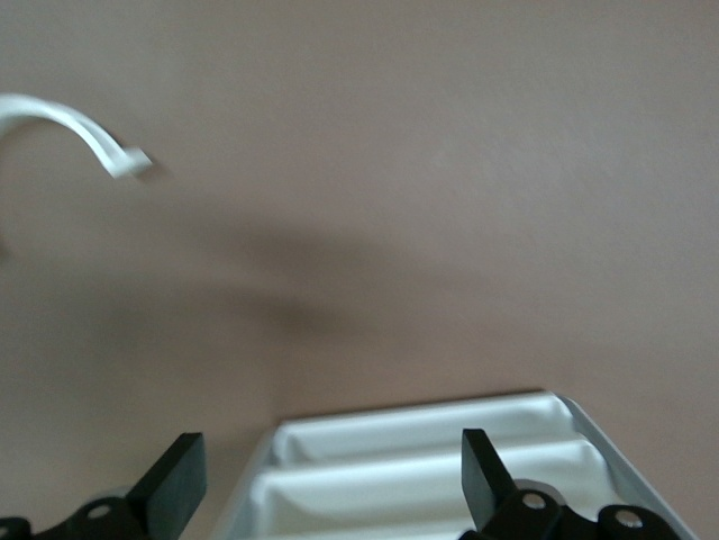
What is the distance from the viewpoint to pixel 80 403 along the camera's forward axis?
0.421 meters

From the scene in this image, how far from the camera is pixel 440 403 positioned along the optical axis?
1.319 ft

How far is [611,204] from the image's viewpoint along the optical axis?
1.180ft

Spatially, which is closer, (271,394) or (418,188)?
(418,188)

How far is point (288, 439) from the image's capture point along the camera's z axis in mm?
397

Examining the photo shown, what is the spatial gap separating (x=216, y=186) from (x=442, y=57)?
0.700ft

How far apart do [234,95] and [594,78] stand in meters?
0.290

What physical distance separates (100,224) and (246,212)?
0.437 feet

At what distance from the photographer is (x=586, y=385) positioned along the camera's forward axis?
39.1cm

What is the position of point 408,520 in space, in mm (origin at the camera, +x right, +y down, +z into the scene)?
(33, 181, 319)

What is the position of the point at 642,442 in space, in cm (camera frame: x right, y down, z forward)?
(25.9, 15.5, 40.0)

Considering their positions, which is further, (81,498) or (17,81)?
(81,498)

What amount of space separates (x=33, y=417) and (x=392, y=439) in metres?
0.355

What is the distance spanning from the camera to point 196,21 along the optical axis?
0.346 m

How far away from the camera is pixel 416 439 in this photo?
387mm

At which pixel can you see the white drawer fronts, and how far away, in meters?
(416, 473), 0.326 meters

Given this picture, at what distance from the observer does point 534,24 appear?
33.6cm

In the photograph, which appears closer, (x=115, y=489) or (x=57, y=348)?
(x=57, y=348)
